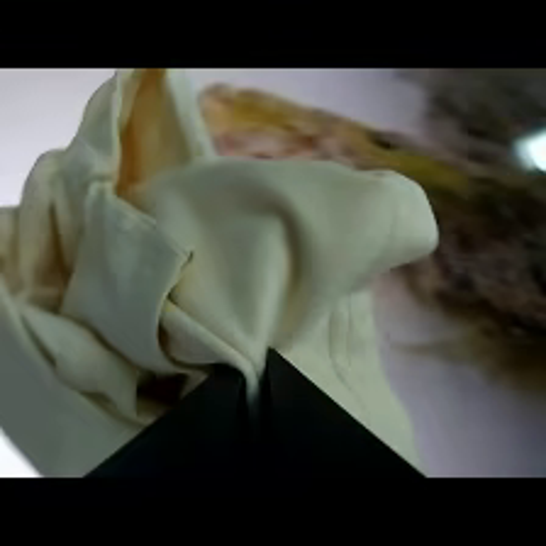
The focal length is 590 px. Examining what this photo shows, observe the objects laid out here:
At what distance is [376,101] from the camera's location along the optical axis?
44.2cm

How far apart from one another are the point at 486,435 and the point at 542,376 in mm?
62

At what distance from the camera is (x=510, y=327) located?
0.427 meters

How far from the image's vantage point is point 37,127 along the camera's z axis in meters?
0.373

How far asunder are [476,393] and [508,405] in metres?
0.027

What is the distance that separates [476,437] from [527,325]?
0.092 m

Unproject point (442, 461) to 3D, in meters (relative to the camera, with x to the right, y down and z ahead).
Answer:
(0.129, 0.123, 0.401)

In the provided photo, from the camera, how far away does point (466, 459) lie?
408mm

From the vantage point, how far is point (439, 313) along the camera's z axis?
0.417 metres

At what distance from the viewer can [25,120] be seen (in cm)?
37.2

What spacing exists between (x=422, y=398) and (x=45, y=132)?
306mm

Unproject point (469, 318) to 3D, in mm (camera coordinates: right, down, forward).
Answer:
(155, 26, 421)

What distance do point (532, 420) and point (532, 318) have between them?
0.074 metres

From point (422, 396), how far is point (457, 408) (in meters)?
0.028

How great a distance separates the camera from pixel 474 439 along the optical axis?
1.344 ft

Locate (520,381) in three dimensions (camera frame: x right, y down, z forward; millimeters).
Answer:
(192, 71, 421)

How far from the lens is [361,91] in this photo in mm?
440

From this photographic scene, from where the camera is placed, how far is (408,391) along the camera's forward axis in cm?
40.1
